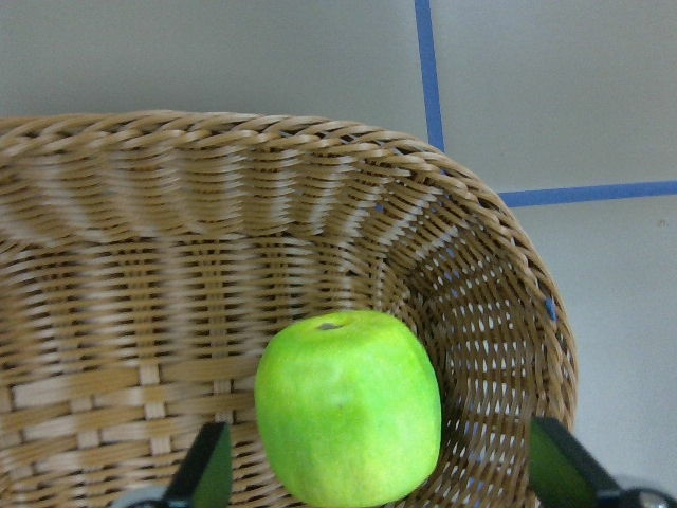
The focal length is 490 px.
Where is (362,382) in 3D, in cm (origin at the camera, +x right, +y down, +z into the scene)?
(0.8, 4.9, 18.9)

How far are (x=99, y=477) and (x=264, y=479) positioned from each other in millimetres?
76

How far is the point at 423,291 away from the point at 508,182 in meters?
0.09

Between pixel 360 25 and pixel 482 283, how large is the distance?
0.523 ft

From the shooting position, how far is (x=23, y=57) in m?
0.23

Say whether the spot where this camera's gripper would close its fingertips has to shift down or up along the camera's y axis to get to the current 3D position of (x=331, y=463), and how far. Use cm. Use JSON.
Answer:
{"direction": "down", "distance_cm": 2.3}

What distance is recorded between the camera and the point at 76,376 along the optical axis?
0.22 metres

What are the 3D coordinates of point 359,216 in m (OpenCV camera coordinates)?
(0.009, -0.019, 0.249)

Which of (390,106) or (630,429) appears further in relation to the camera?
(630,429)

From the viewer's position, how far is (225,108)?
25.7cm

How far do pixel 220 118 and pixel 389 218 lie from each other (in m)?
0.10

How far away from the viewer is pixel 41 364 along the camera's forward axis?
21.8 centimetres

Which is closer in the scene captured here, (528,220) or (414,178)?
(414,178)

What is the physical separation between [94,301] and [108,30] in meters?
0.13

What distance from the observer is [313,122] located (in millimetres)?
207

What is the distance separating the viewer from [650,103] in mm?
344

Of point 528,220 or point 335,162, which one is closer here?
point 335,162

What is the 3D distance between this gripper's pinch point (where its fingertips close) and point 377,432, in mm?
29

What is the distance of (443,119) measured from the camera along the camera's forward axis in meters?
0.30

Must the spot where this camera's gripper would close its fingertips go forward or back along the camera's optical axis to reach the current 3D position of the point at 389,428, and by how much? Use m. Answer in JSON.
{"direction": "forward", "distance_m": 0.029}

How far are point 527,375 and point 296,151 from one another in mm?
156

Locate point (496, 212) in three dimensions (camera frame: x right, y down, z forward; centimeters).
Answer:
(7.3, -1.9, 22.9)

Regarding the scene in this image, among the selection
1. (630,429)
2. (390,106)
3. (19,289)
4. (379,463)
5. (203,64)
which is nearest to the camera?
(379,463)

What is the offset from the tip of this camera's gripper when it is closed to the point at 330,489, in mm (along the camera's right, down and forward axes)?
(-16, 34, 30)

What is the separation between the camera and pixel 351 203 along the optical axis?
0.790 feet

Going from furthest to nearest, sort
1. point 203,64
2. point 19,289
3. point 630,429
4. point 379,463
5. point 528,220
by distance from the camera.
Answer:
point 630,429
point 528,220
point 203,64
point 19,289
point 379,463

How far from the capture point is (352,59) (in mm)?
278
